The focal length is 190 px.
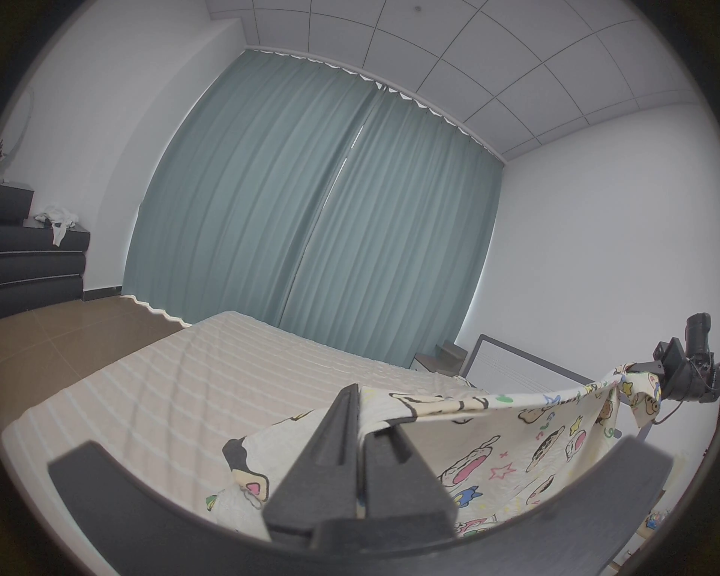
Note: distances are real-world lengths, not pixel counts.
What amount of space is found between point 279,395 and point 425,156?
211.4cm

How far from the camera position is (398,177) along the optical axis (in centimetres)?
155.1

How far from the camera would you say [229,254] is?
4.339ft

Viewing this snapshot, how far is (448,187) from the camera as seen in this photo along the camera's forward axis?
1.667 m

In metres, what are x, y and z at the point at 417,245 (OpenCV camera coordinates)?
(0.513, -0.367, 1.643)

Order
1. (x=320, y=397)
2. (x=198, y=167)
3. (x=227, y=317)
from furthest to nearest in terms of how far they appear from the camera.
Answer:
(x=198, y=167), (x=227, y=317), (x=320, y=397)

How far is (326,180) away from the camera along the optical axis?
142.3cm

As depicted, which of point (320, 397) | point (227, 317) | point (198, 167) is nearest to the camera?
point (320, 397)

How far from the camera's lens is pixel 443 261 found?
1727 millimetres

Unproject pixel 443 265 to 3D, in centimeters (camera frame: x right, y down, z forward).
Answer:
(78.8, -20.3, 172.9)

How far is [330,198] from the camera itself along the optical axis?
4.754 feet

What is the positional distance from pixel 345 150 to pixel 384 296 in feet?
4.204

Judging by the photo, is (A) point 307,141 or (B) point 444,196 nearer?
(A) point 307,141

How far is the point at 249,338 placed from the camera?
0.949 m

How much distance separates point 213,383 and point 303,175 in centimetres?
148.4

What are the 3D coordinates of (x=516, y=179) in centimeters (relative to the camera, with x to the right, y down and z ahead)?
(173.5, -119.1, 160.0)

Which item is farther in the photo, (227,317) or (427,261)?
(427,261)

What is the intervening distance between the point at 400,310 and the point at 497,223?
145.8 cm

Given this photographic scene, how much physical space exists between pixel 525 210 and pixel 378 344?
6.249 feet

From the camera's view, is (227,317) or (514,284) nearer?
(227,317)

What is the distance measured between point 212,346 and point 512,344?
1.901 meters

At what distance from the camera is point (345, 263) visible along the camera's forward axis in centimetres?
152.3

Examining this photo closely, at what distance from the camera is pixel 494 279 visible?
1626mm
